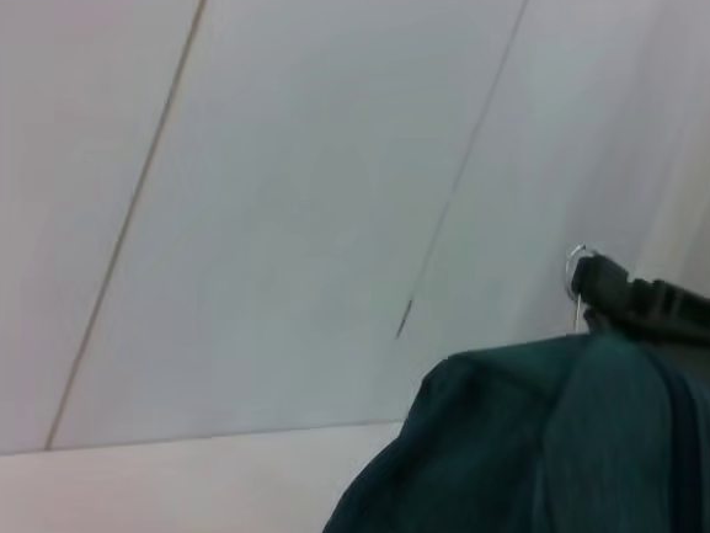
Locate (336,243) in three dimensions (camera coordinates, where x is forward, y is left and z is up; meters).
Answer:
(0.641, 0.016, 0.020)

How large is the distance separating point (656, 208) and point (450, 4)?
2.512 feet

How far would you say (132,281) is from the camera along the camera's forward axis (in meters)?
0.492

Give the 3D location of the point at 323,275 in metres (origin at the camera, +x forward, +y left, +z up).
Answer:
(0.643, 0.027, -0.007)

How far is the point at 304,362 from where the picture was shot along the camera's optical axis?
2.197 feet

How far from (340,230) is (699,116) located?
2.883 feet

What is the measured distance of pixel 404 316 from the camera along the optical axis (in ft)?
2.538

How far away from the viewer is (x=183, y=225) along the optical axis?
1.665 ft

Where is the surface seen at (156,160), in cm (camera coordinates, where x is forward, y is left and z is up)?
(47.2, 12.4, 6.6)

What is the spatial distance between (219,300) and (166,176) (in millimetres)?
116

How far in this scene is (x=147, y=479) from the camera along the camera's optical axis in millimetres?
474

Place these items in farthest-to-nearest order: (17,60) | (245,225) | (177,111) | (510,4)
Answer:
1. (510,4)
2. (245,225)
3. (177,111)
4. (17,60)

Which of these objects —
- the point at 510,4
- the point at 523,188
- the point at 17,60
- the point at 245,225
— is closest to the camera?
the point at 17,60

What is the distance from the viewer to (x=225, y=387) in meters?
0.601

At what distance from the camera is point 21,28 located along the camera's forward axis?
0.382 metres

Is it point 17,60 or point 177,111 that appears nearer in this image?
point 17,60

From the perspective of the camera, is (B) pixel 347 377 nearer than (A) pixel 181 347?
No

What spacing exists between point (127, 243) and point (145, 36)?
128mm

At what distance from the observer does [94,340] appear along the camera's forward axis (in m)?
0.486

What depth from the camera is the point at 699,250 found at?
1.513 m

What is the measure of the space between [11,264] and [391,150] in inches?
13.21

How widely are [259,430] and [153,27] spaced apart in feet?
1.180

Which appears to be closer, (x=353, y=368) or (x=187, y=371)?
(x=187, y=371)
